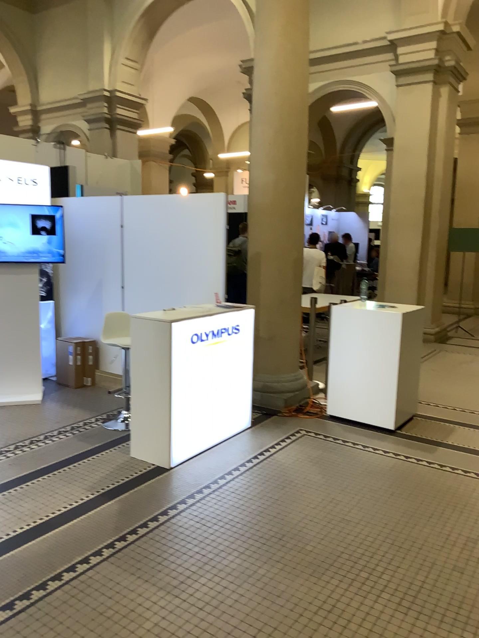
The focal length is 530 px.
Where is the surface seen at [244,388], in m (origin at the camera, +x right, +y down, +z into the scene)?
(0.03, 0.58, 4.31)

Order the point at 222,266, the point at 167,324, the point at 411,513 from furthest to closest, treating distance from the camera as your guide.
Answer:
the point at 222,266 → the point at 167,324 → the point at 411,513

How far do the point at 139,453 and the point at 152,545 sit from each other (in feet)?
3.58

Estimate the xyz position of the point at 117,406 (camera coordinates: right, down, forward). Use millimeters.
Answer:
(-1113, 806, 4805)

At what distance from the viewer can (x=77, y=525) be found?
282 centimetres

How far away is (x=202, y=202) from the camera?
15.2 feet

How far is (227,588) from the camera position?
93.0 inches

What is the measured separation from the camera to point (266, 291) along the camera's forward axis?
493 cm

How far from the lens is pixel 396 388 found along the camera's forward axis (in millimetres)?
4324

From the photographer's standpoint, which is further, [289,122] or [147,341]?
[289,122]

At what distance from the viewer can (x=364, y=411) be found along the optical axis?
14.6ft

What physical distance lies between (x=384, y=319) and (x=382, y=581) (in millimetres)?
2265

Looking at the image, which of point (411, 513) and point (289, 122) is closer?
point (411, 513)

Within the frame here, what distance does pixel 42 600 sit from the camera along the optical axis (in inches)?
88.7

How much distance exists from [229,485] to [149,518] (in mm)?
616

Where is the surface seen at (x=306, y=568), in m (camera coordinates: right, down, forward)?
(0.31, 1.19, 2.51)

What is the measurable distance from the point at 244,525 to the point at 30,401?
2.92 metres

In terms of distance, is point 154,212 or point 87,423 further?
point 154,212

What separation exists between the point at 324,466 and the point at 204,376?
1.05 meters

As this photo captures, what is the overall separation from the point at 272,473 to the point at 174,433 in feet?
2.30

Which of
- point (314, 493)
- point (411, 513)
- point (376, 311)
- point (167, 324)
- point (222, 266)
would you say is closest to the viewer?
point (411, 513)

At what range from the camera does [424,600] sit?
2.31 m

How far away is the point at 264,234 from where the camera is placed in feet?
15.9
